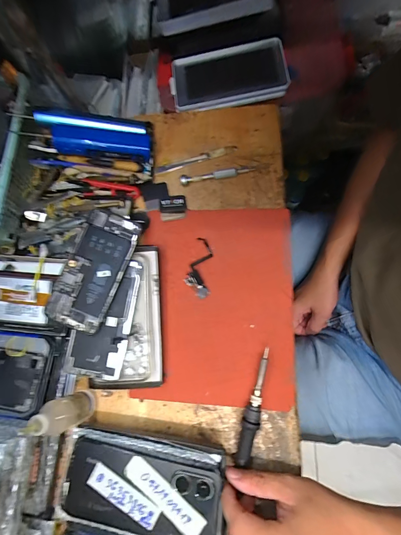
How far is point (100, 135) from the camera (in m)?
0.396
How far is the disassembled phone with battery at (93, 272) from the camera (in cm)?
36.2
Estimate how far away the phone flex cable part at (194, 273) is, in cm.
37.6
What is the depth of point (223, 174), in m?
0.400
